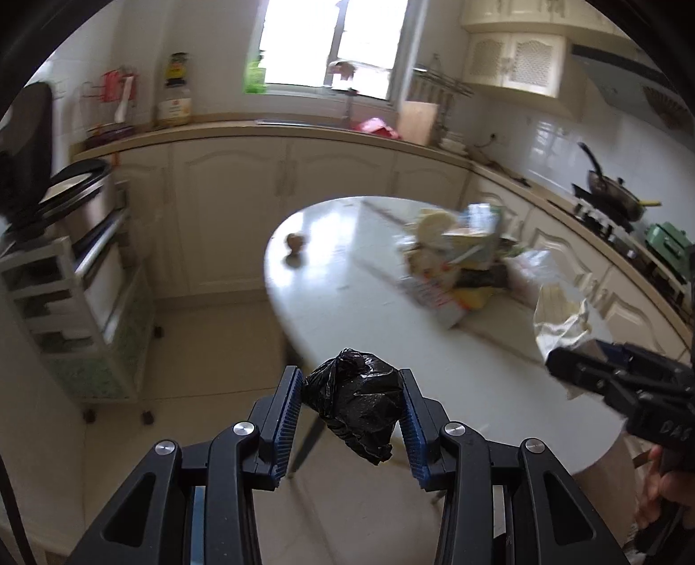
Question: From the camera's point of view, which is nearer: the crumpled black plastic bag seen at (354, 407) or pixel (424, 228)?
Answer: The crumpled black plastic bag seen at (354, 407)

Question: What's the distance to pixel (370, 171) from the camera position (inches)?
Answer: 41.4 inches

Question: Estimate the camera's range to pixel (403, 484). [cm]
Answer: 70.5 centimeters

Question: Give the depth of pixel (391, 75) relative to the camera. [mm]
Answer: 1392 millimeters

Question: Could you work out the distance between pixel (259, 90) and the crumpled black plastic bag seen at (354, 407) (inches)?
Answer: 61.3 inches

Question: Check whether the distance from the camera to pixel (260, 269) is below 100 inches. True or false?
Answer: True

